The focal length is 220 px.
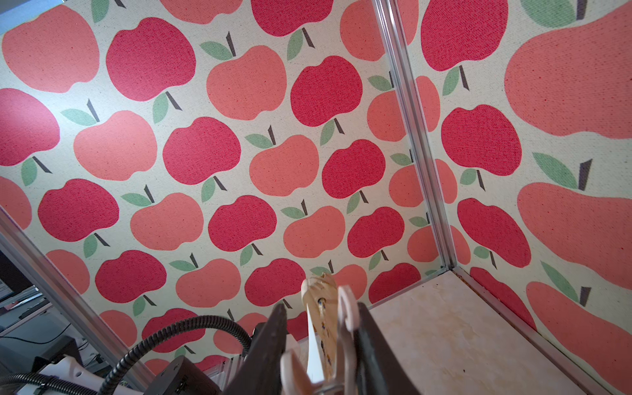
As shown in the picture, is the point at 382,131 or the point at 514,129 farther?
the point at 382,131

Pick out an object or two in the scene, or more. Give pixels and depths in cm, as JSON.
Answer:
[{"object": "clothespin", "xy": [347, 314], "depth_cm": 8.2}]

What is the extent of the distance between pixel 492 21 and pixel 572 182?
253 mm

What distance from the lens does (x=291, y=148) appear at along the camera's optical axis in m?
0.58

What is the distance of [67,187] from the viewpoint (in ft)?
1.80

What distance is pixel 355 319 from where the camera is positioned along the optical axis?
79mm

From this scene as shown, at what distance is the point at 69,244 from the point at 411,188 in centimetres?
95.5

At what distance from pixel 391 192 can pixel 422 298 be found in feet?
0.98

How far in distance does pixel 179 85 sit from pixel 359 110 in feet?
1.44

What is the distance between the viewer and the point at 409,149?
2.071 ft

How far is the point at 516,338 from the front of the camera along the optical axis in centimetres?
47.0

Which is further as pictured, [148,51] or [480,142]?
[148,51]

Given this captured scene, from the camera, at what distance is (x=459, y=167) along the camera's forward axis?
0.53 meters

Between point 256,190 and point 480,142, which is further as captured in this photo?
point 256,190

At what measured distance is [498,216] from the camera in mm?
472

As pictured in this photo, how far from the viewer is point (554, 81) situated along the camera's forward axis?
296mm

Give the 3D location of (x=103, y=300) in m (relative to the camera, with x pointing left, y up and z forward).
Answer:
(0.619, -0.297, 0.640)

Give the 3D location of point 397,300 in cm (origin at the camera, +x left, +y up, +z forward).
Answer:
(-24.2, -31.1, 67.1)
